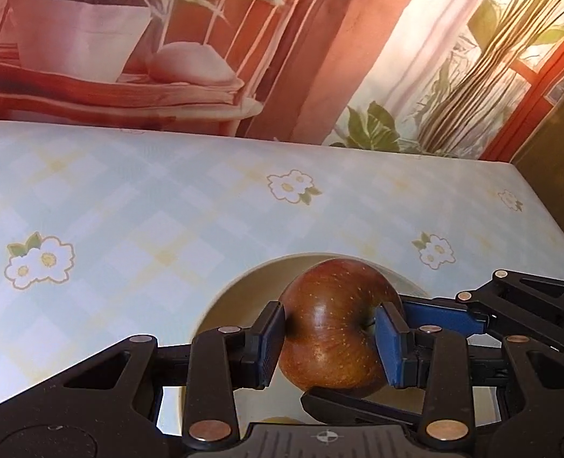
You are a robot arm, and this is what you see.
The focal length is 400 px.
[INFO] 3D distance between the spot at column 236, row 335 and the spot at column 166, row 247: 150 mm
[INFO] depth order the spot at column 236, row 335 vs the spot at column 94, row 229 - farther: The spot at column 94, row 229
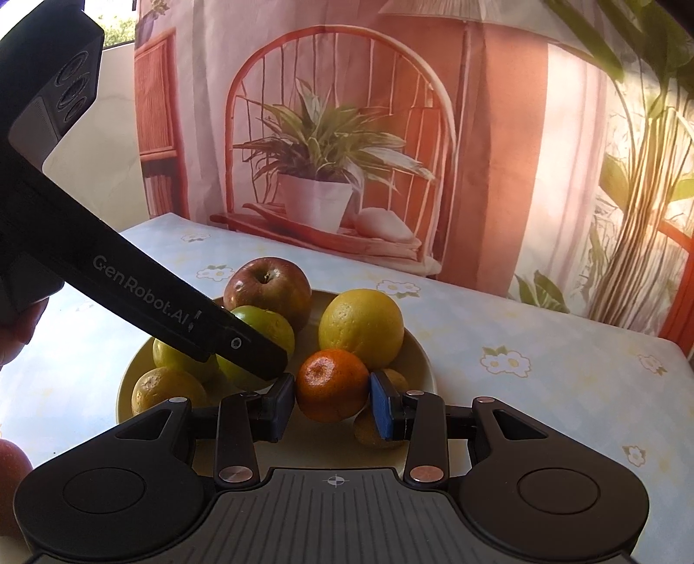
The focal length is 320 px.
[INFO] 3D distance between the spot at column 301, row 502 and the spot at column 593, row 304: 503 mm
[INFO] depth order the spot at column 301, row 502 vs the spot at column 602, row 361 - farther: The spot at column 602, row 361
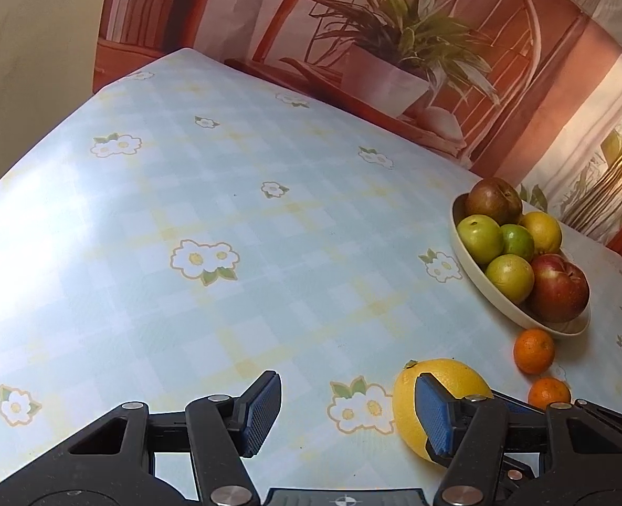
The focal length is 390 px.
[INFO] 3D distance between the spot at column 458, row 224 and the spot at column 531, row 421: 302 mm
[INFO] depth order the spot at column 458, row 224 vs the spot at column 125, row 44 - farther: The spot at column 125, row 44
